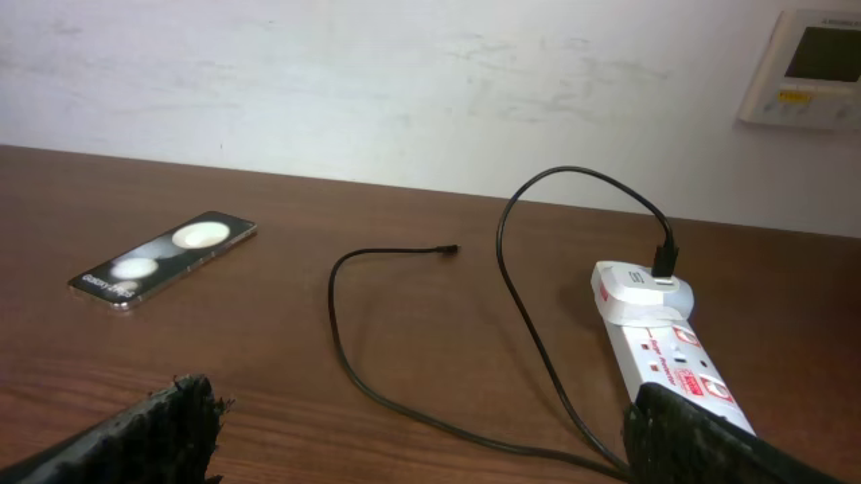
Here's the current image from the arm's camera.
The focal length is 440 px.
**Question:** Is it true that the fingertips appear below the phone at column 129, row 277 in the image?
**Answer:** yes

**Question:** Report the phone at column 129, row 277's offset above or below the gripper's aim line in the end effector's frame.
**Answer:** down 12.3 cm

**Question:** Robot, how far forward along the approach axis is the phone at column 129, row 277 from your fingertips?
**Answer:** 27.1 cm

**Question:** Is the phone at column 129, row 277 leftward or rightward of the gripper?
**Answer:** left

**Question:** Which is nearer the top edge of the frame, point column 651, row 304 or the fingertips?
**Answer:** point column 651, row 304

